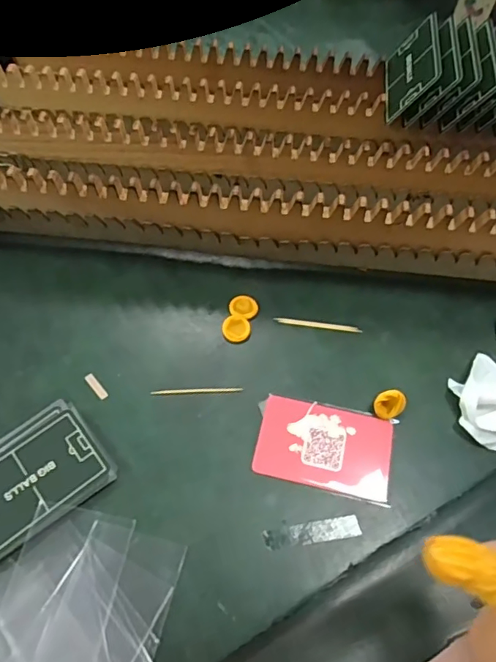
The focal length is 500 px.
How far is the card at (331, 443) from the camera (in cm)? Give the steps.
Endpoints: (258, 432), (390, 463)
True span ≈ 8.9 cm
Span in pixels = sqrt((390 - 258)^2 + (463 - 432)^2) = 136 px
Distance = focal length * true span / span in pixels = 500 * 8.9 / 136 = 32.7 cm
